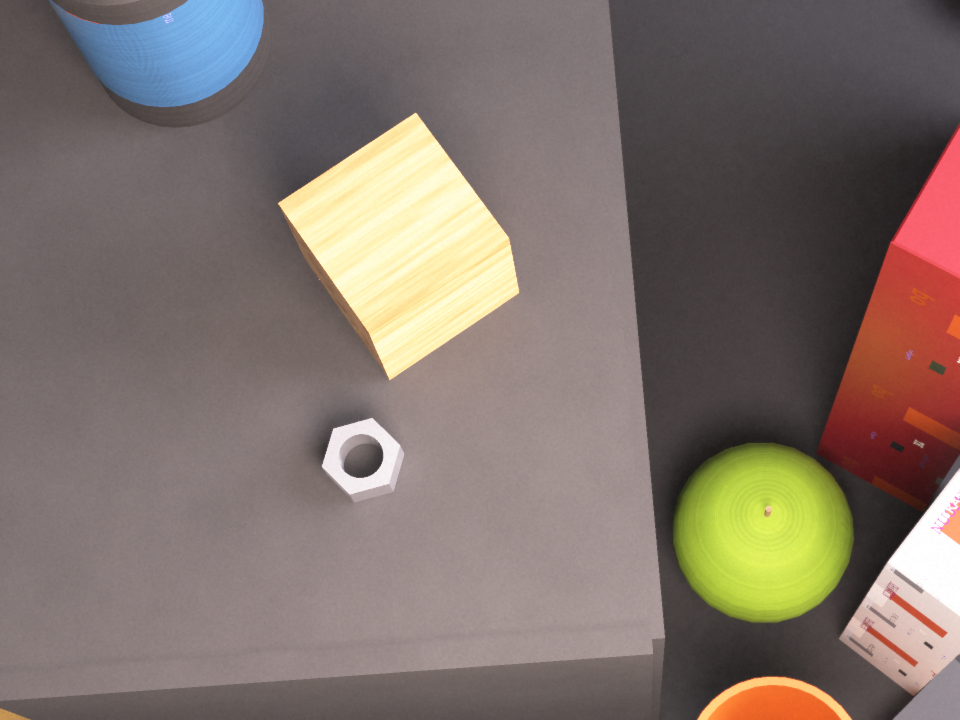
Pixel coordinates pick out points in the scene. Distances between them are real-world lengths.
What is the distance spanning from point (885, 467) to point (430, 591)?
34.8 cm

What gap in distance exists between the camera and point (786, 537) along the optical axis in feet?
2.58

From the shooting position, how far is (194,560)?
0.54 metres

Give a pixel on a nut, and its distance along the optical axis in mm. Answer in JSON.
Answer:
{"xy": [355, 438], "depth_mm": 535}

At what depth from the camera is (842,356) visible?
0.88 metres

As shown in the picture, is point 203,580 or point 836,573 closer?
point 203,580

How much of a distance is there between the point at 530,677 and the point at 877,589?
0.21 meters

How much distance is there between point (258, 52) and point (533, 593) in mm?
177

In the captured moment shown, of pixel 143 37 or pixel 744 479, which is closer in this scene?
pixel 143 37

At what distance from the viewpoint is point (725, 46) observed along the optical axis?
925 millimetres

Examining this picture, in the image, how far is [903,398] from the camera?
73.0cm

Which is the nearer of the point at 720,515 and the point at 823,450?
the point at 720,515

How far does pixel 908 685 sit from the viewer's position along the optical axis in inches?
32.22

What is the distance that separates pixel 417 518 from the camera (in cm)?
53.5

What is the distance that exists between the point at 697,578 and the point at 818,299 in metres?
0.16

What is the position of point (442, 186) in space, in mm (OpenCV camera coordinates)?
(-10, -46, 515)

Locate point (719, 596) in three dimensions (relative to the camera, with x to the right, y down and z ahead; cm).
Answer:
(9.9, 9.8, 80.0)

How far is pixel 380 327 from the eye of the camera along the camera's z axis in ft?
1.66
